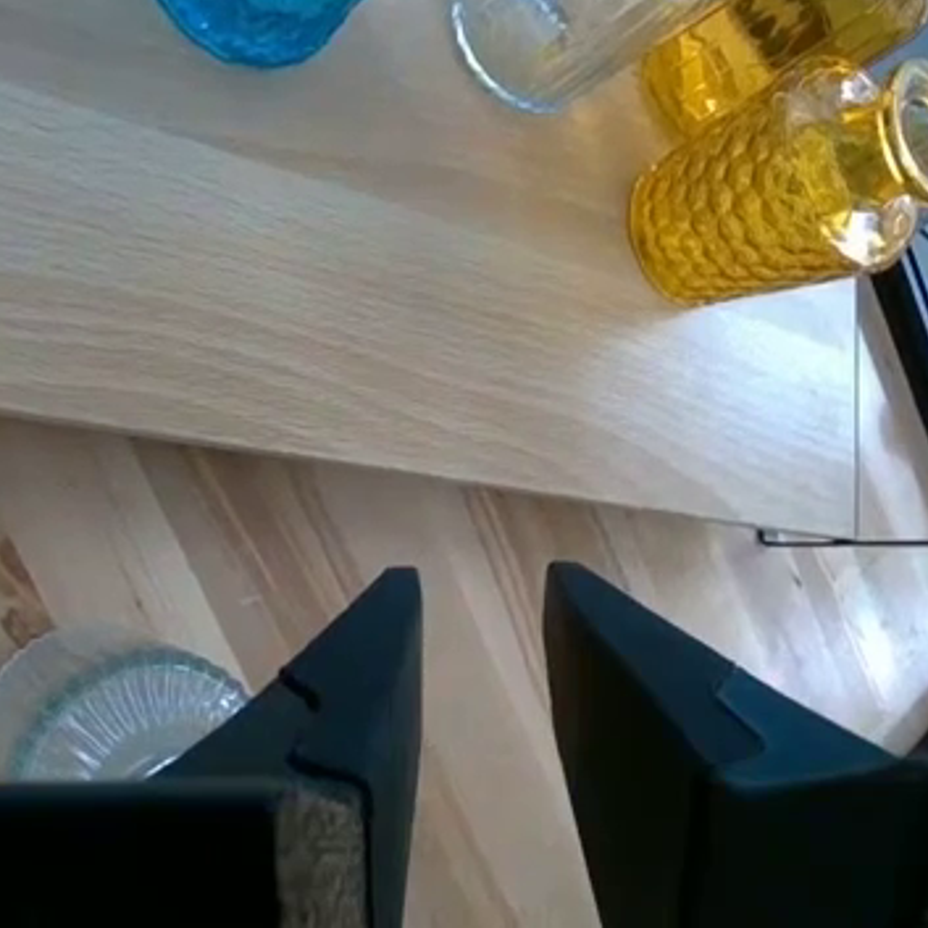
### Gripper needs to go left or right to reach the shelf board at column 311, row 298?
1: right
2: left
2: left

### In the wrist cam, what up/down offset separates the end effector's pointing axis from the shelf board at column 311, row 298?
0.9 centimeters up

